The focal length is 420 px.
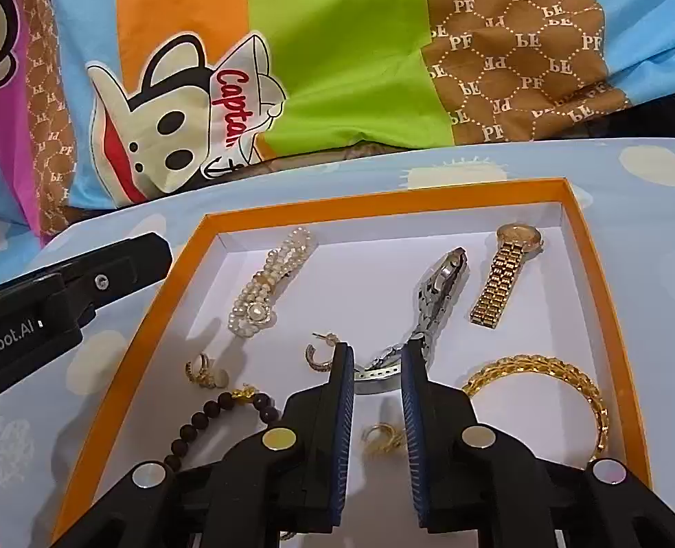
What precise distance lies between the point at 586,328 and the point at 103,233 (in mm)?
378

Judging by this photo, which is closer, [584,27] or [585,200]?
[585,200]

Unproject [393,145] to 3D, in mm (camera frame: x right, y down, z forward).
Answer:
(41, -97, 311)

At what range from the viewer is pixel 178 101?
0.344m

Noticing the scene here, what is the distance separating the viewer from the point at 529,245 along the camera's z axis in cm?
19.0

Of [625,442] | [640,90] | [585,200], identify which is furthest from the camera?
[640,90]

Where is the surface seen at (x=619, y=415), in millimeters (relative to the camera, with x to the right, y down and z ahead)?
(93, 49, 114)

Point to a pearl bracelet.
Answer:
(272, 282)

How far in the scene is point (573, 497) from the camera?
6.2 cm

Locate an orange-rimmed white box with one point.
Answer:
(389,193)

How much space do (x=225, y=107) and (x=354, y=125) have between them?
0.411 feet

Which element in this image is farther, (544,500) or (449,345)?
(449,345)

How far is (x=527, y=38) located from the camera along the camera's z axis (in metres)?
0.250

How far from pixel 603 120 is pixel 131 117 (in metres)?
0.408

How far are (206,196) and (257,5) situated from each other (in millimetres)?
168

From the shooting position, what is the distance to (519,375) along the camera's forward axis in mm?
155

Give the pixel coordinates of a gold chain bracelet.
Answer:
(553, 384)

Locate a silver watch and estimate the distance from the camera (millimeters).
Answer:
(436, 291), 188 millimeters

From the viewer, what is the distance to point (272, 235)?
9.77 inches

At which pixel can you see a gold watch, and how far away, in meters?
(505, 275), 0.186 meters

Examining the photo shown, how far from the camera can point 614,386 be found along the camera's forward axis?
121 millimetres

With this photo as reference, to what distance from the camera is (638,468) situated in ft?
0.303

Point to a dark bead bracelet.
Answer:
(220, 419)
